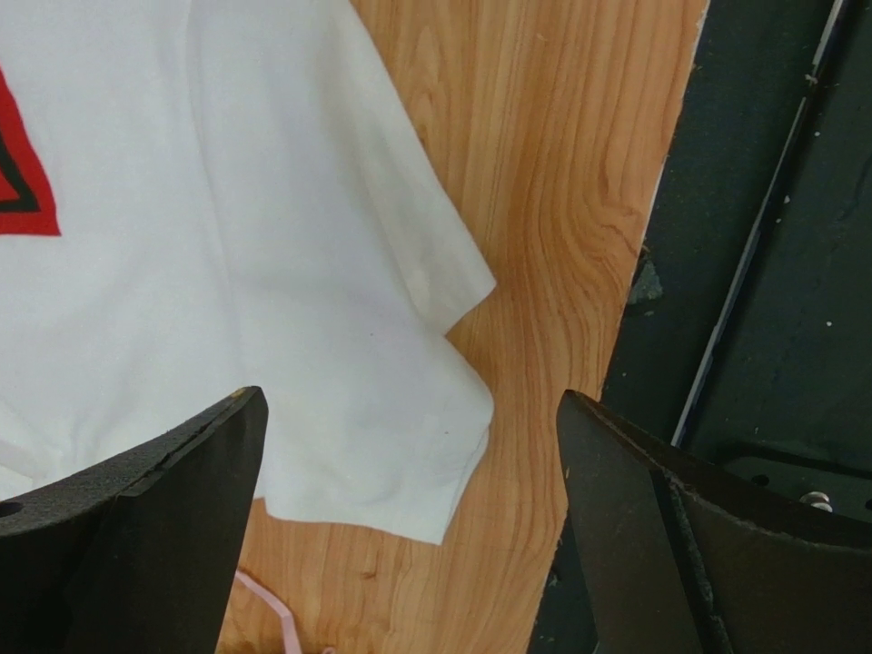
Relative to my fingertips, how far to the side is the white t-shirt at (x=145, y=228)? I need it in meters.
Left by 0.111 m

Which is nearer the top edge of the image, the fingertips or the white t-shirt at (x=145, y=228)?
The white t-shirt at (x=145, y=228)

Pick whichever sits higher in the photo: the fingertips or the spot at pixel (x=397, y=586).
The fingertips

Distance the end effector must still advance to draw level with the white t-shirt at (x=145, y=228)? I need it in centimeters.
10.6 cm

